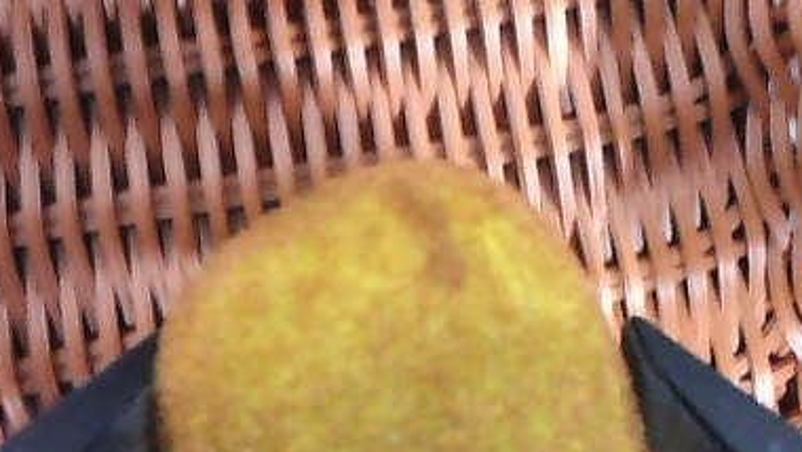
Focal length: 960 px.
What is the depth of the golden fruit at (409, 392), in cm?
10.3
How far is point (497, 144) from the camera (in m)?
0.15
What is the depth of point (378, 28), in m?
0.15
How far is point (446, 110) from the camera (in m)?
0.15
